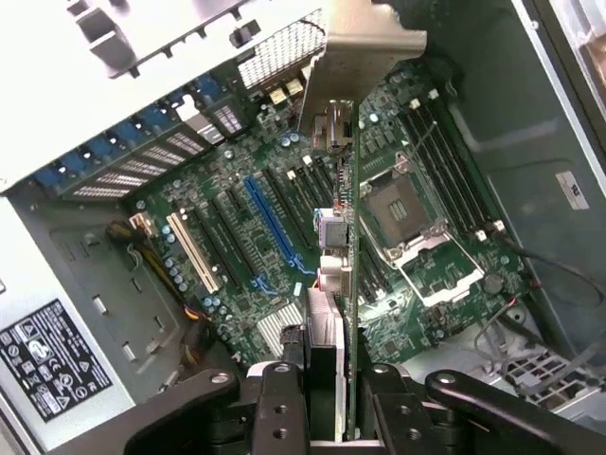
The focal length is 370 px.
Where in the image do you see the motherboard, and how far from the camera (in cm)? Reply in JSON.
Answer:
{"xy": [237, 246], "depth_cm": 36.4}

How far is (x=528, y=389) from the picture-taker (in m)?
0.32

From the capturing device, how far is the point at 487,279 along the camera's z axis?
0.38 meters

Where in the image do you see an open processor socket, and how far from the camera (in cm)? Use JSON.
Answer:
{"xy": [397, 204], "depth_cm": 37.4}

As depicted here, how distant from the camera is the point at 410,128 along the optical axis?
0.36 metres

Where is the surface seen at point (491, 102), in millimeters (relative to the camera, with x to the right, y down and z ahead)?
(158, -107, 307)

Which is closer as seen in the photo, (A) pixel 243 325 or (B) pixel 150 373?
(B) pixel 150 373

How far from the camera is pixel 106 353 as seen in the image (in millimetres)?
235

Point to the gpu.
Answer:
[347, 237]

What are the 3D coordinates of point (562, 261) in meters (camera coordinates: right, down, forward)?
(0.229, 0.025, 0.323)

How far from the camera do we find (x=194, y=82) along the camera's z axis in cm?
24.6

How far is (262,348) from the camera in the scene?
1.244 ft

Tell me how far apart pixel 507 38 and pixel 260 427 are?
283 mm

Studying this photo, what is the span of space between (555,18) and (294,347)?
0.24 m

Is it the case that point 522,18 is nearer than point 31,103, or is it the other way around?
point 522,18

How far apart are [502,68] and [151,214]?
1.080 ft

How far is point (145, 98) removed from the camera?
216 mm

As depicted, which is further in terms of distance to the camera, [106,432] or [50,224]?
[50,224]

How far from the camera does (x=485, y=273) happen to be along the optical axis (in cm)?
38.0

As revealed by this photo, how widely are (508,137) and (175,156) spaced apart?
285 millimetres
